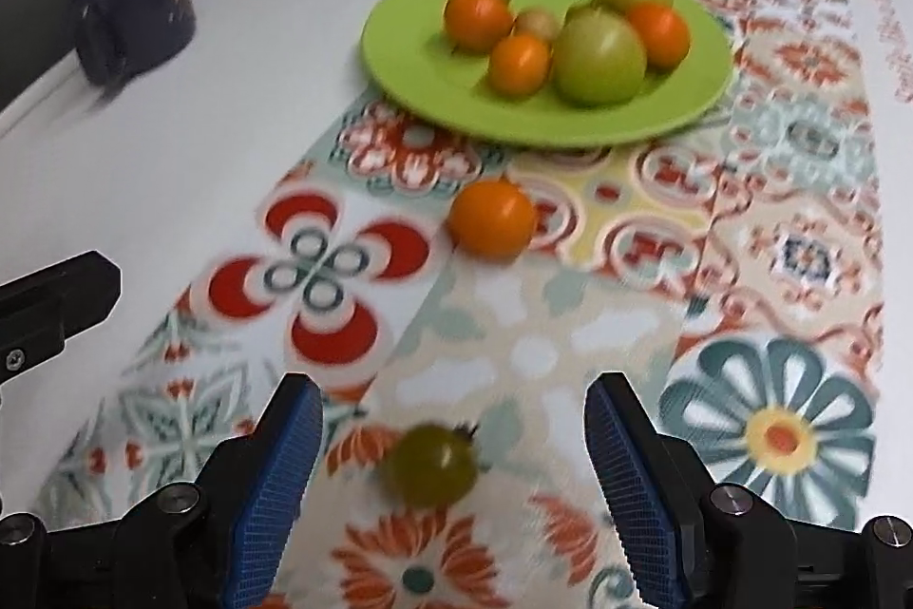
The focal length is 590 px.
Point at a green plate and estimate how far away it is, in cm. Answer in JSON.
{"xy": [408, 68], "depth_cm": 31.1}
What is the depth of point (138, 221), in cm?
27.0
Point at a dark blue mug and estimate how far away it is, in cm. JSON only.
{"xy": [127, 7], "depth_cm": 32.6}
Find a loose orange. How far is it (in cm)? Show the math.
Pixel: (493, 220)
Edge pixels: (455, 197), (531, 242)
Span in pixels = sqrt((531 - 455)^2 + (242 - 197)^2) = 88 px
Real span ≈ 3.5 cm
Depth = focal length * real span / span in pixels = 590 * 3.5 / 88 = 23.5 cm
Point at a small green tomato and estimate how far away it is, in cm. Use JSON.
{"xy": [433, 465], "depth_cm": 16.3}
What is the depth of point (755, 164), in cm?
26.9
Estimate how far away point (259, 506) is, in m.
0.08
